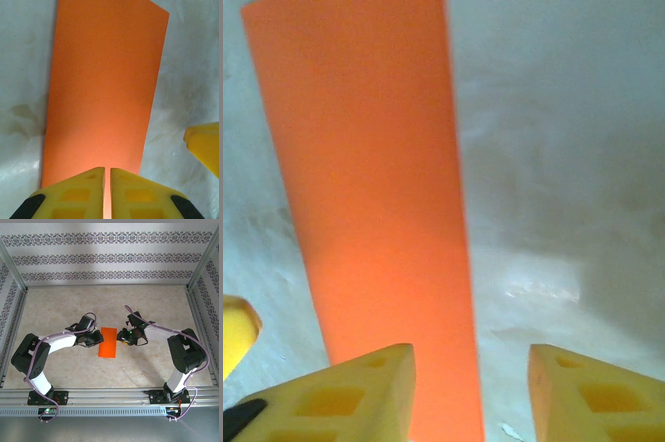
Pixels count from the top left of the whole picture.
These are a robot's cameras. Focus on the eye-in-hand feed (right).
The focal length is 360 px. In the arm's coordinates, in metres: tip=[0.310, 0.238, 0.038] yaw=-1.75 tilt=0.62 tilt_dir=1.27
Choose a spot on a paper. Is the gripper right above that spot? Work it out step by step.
Paper: at (374, 183)
Spot straight below the gripper: (524, 308)
Offset right in the picture ≈ -0.063 m
Offset up in the picture ≈ 0.031 m
Picture right, in the arm's axes = (cos(yaw), sin(yaw)) = (cos(-1.75), sin(-1.75)) = (-0.178, -0.984)
Picture up, in the arm's axes = (-sin(yaw), cos(yaw)) = (0.984, -0.178)
Move = offset right × picture right + offset up × picture up = -0.063 × (-0.178, -0.984) + 0.031 × (0.984, -0.178) = (0.042, 0.056) m
New position = tip + move = (0.310, 0.238) + (0.042, 0.056) = (0.352, 0.294) m
Distance to move = √(0.042² + 0.056²) = 0.070 m
Lined up (within 0.02 m)? 0.070 ≥ 0.02, so no
